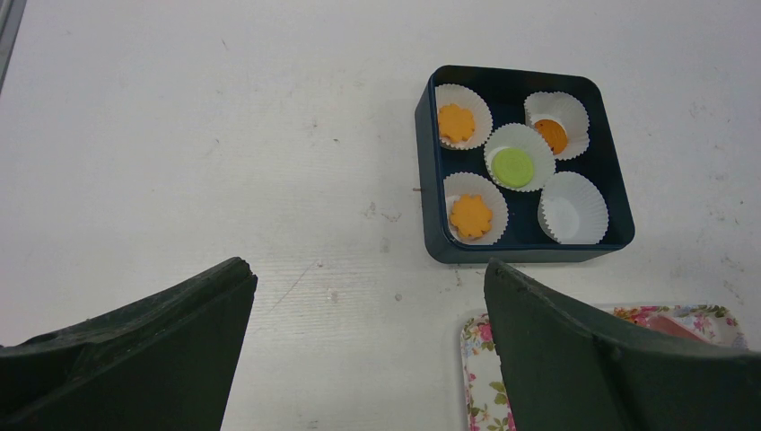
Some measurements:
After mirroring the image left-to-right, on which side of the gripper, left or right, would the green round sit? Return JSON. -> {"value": "left"}
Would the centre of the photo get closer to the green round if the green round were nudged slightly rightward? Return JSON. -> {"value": "no"}
